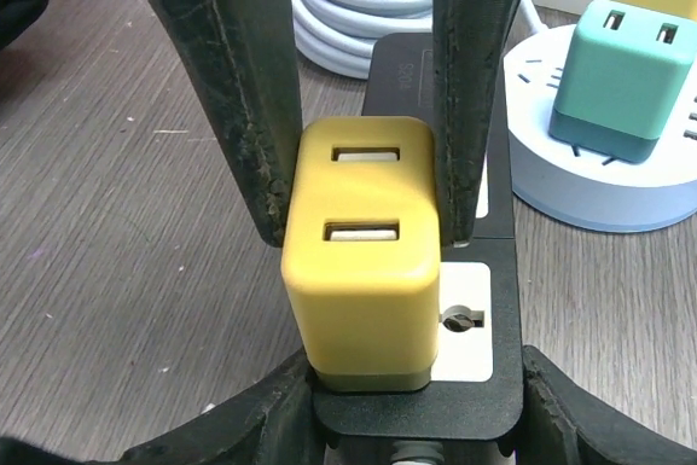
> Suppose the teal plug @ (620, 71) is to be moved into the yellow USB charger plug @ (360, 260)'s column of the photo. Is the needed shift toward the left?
Yes
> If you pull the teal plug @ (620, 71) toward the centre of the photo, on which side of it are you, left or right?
Left
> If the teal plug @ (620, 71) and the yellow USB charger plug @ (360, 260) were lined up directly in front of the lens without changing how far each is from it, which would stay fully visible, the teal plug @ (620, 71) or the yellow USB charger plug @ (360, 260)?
The yellow USB charger plug
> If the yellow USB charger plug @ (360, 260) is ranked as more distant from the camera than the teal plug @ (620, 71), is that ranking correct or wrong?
Wrong
